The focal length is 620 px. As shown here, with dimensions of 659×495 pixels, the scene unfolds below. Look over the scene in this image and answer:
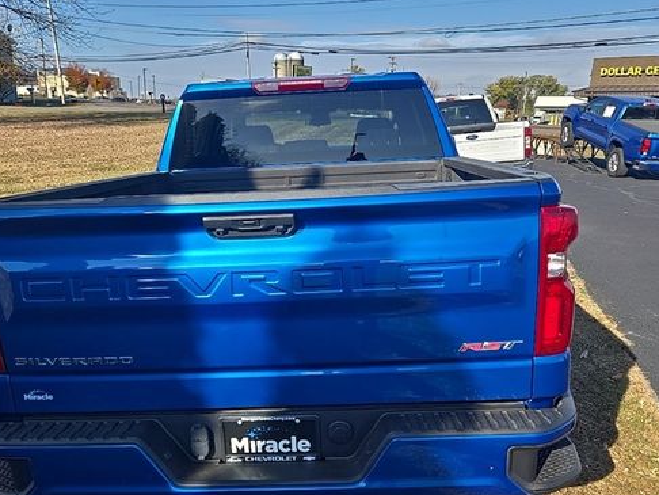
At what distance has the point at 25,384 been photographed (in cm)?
217

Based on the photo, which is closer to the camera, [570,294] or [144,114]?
[570,294]

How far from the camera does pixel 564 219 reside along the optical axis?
2.04m

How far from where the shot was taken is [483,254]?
2008mm

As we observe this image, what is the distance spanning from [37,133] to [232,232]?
3099 cm

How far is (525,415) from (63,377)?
1619 millimetres

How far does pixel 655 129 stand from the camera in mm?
15038

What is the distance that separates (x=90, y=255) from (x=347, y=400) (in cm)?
100

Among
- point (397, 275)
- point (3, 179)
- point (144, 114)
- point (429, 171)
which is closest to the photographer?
point (397, 275)

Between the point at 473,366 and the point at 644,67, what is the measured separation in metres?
69.9

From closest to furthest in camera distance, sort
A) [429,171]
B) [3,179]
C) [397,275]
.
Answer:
1. [397,275]
2. [429,171]
3. [3,179]

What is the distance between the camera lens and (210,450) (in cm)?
223

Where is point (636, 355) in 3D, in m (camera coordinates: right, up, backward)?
(2.44, -0.86, -4.95)

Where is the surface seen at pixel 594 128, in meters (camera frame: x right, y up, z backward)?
(7.32, 3.29, -17.40)

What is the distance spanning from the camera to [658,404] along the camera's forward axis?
4.12 metres

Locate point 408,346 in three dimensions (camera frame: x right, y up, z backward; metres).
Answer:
(0.27, -0.33, -2.09)

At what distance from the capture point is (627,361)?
483cm

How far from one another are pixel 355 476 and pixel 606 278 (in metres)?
5.87

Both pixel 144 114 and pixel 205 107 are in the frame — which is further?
pixel 144 114

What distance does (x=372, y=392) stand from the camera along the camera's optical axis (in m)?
2.14

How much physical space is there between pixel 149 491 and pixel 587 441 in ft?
8.64

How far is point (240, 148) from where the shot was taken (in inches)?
162

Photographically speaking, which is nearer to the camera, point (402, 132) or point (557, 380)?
point (557, 380)
